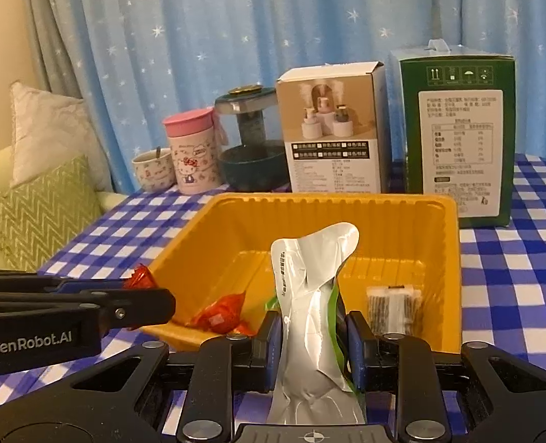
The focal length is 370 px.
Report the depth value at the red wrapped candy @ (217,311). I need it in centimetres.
I'd estimate 32.6 cm.
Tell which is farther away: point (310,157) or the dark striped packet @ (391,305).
Probably point (310,157).
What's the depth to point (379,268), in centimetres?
Depth: 38.0 cm.
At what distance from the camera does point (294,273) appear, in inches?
Its depth is about 5.7 in.
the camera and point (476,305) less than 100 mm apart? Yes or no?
No.
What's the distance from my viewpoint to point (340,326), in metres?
I'd estimate 0.128 m.
